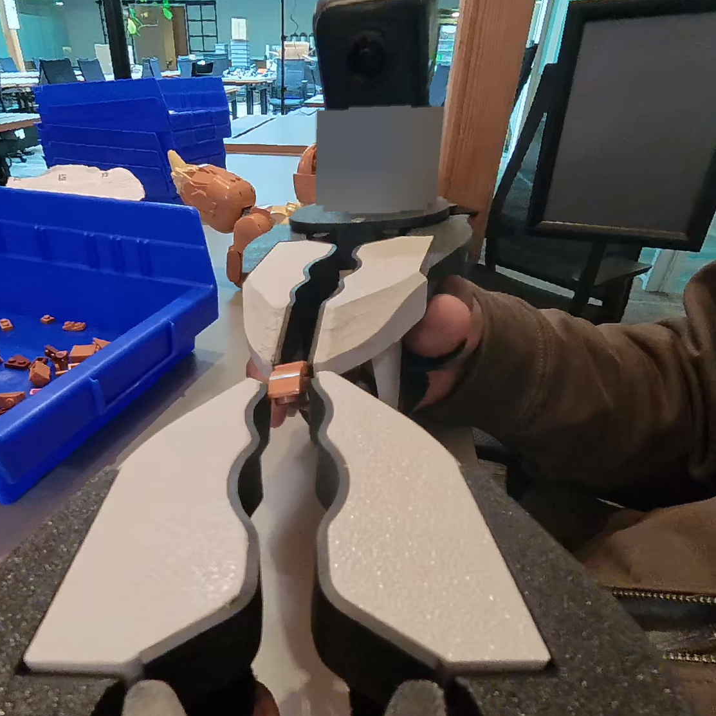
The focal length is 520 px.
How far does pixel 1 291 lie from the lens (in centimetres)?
41.5

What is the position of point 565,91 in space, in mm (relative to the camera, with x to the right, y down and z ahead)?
(285, -377, 860)

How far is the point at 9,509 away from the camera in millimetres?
229

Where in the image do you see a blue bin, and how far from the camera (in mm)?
(72,231), 378 mm

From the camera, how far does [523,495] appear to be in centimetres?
40.3

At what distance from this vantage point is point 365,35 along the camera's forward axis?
22.3cm

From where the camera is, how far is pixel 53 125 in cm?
94.5

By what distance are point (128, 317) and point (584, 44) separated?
2.496 ft

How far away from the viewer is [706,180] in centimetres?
83.3

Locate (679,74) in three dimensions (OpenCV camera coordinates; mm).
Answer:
(407, -362, 803)

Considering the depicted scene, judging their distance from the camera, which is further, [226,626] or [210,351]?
[210,351]

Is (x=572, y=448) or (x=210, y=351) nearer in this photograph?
(x=572, y=448)

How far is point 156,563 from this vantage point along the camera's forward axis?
0.069 m

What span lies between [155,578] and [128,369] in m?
0.241

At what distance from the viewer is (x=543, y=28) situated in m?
5.170

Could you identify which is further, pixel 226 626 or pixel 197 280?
pixel 197 280

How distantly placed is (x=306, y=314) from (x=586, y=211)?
83.7 cm

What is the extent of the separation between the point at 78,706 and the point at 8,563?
2.7cm
